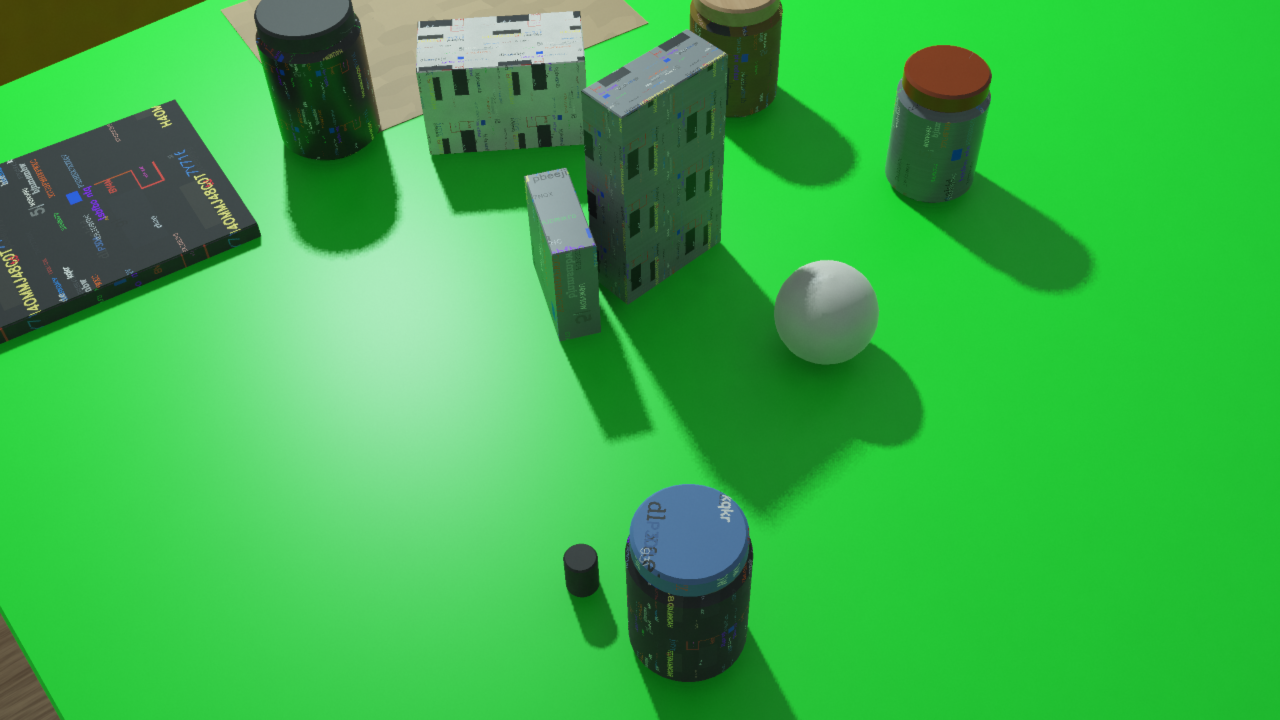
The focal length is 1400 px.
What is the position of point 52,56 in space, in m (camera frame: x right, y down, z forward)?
(-0.612, -0.316, 1.462)

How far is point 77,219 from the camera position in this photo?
99.7 cm

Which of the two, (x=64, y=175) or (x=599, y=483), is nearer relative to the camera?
(x=599, y=483)

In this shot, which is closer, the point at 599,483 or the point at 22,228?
the point at 599,483

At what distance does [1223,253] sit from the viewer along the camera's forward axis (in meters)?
0.97

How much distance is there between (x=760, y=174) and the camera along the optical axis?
40.76 inches

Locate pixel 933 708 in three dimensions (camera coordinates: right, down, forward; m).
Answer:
(0.158, 0.188, 0.755)

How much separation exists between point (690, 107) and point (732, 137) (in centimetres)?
19.6

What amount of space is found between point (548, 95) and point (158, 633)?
0.46 metres

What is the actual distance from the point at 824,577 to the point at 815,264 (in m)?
0.20

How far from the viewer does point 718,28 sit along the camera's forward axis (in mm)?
1016

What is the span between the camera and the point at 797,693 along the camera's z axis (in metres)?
0.76

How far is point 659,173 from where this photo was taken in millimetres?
888

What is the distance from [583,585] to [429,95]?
0.40 meters

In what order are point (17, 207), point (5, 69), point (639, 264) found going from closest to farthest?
point (639, 264)
point (17, 207)
point (5, 69)

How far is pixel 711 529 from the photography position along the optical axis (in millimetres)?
709

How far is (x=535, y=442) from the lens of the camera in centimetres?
87.7
